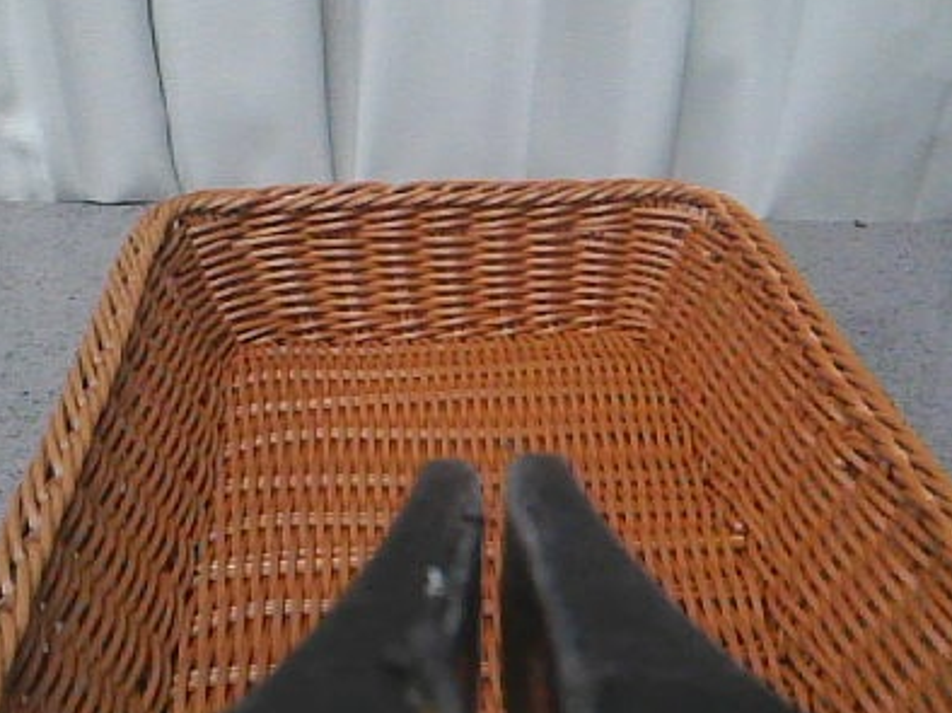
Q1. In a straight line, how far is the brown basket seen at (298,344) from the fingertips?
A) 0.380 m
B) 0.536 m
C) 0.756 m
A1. A

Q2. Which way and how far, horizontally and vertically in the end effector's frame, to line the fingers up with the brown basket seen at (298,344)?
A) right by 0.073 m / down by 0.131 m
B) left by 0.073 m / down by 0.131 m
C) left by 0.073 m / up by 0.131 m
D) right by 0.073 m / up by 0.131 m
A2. B

